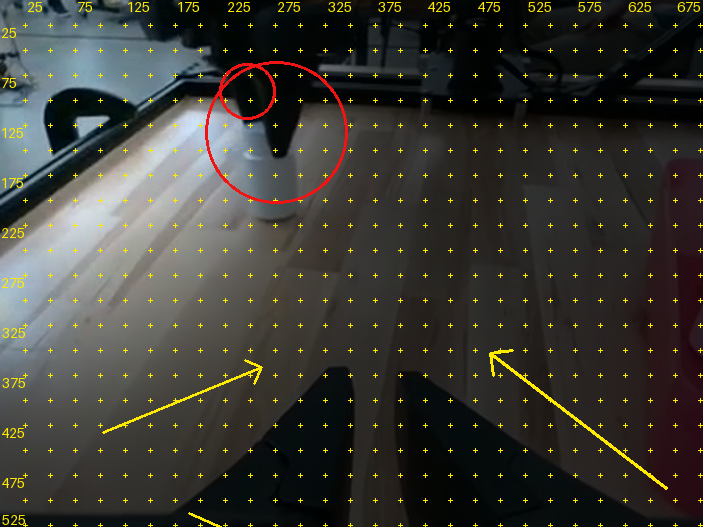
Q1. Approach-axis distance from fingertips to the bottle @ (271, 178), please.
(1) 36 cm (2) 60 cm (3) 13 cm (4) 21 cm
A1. 1

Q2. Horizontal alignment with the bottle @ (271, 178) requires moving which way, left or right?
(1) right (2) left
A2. 2

